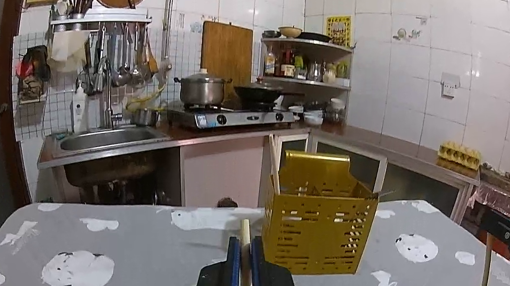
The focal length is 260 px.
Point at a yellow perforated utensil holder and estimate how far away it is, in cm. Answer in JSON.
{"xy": [320, 218], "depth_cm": 33.2}
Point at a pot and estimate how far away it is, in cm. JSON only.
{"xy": [201, 89], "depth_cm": 127.9}
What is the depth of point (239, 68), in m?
1.79
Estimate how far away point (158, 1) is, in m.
1.26
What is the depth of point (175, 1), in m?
1.32
